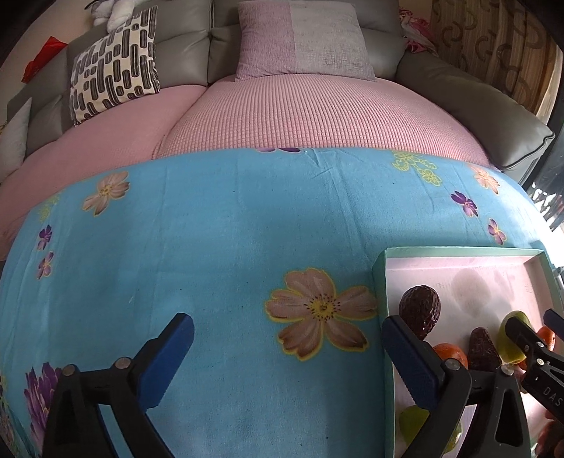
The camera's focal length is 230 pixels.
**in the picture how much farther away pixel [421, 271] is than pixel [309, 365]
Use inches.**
Approximately 1.5 inches.

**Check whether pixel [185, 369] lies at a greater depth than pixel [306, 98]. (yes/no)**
No

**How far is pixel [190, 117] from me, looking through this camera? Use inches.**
Looks like 15.2 inches.

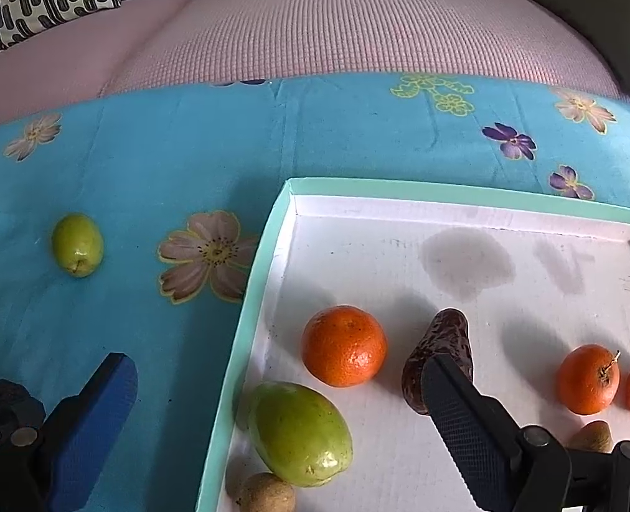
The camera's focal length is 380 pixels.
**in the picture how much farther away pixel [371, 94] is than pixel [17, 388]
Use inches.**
Approximately 6.1 inches.

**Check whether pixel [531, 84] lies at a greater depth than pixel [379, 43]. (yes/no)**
No

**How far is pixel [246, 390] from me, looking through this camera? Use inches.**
Looks like 6.7 inches.

